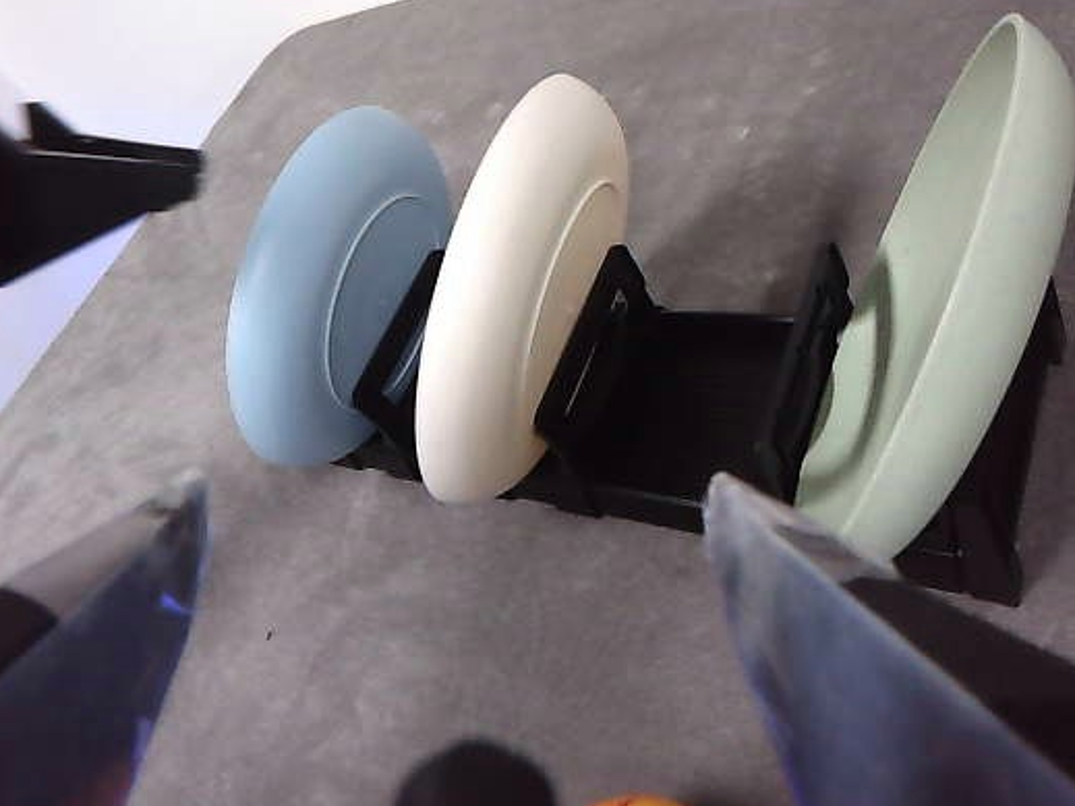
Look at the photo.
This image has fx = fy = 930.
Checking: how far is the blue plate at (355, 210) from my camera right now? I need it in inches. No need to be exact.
18 in.
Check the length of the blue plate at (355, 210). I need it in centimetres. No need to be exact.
18 cm.
